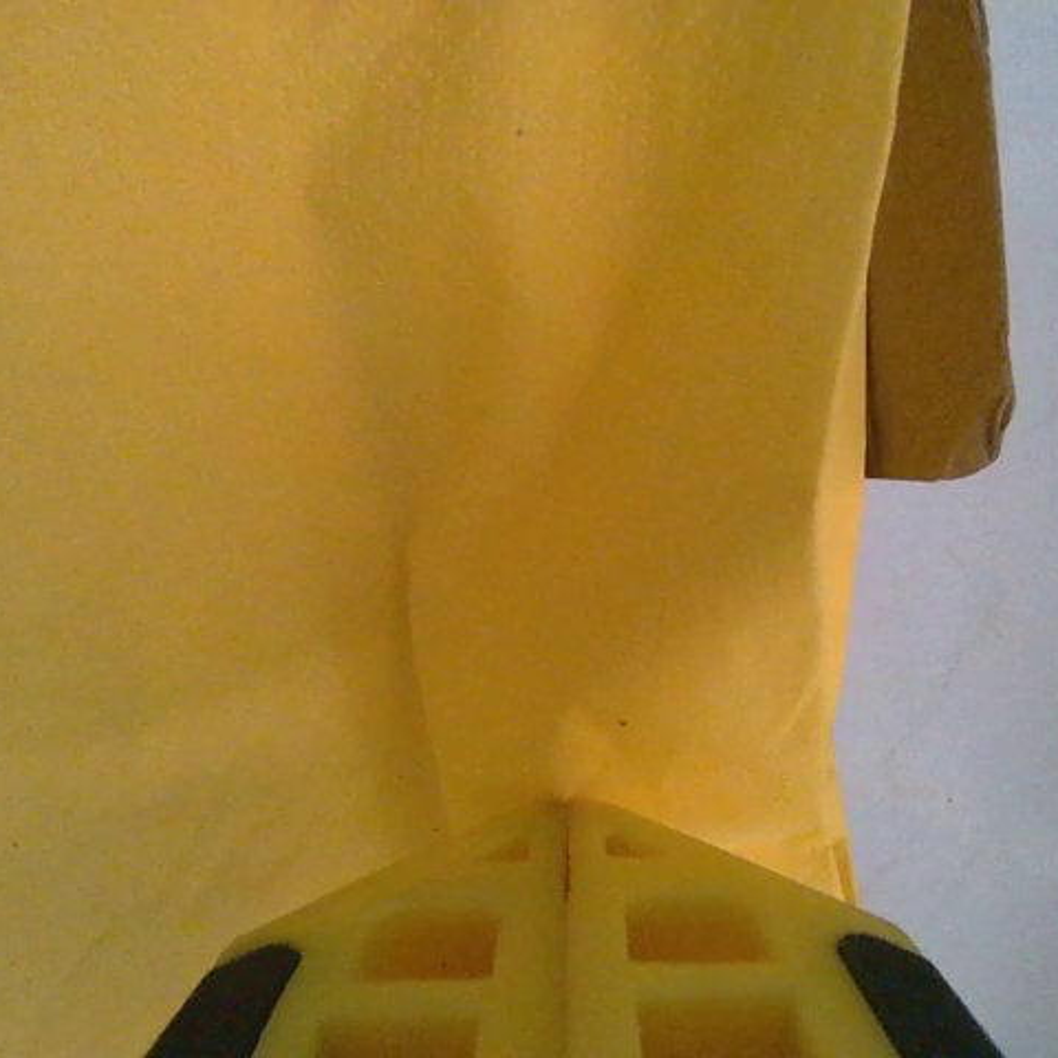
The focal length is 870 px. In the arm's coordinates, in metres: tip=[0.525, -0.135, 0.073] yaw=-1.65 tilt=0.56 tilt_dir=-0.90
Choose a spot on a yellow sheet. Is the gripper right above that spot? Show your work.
Yellow sheet: pixel (355, 384)
Going straight down, the gripper lands at: (508, 793)
Error right in the picture: about -0.014 m
Error up in the picture: about 0.053 m
Picture right, in the arm's axes = (cos(yaw), sin(yaw)) = (cos(-1.65), sin(-1.65)) = (-0.079, -0.997)
Picture up, in the arm's axes = (-sin(yaw), cos(yaw)) = (0.997, -0.079)
Move = error right * picture right + error up * picture up = -0.014 * (-0.079, -0.997) + 0.053 * (0.997, -0.079) = (0.054, 0.010) m
Target = tip + move = (0.525, -0.135) + (0.054, 0.010) = (0.579, -0.125) m
Distance to move = sqrt(0.054^2 + 0.010^2) = 0.055 m
Lined up (within 0.02 m)? 0.055 >= 0.02, so no
